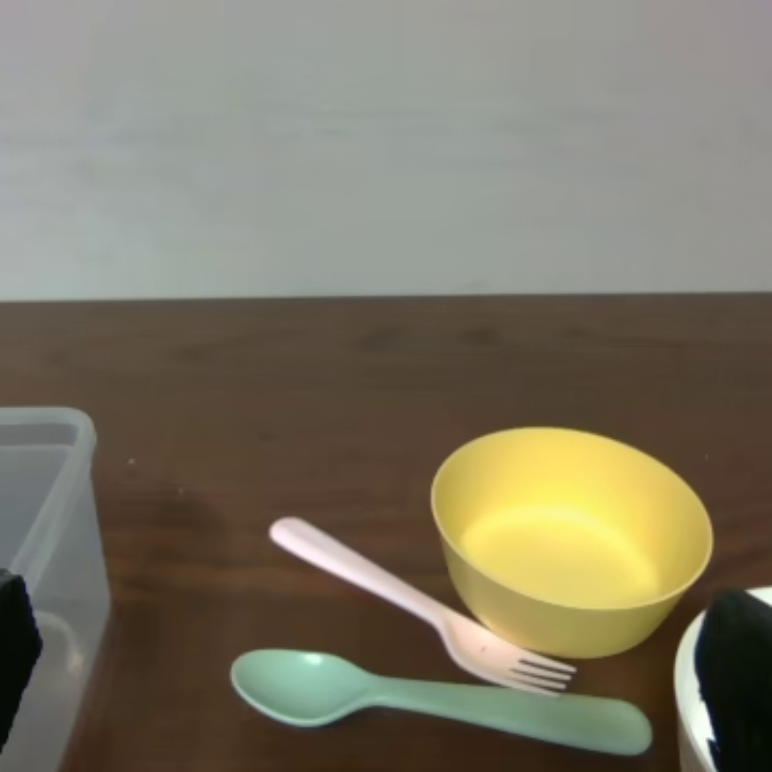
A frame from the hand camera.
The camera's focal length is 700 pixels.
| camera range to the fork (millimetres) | 284 |
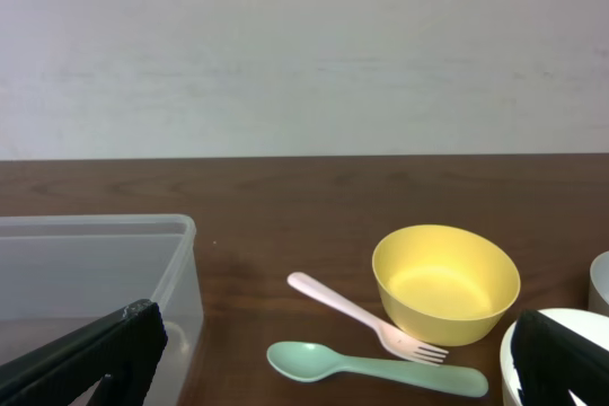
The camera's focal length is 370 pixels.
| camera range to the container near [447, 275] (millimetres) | 358 |
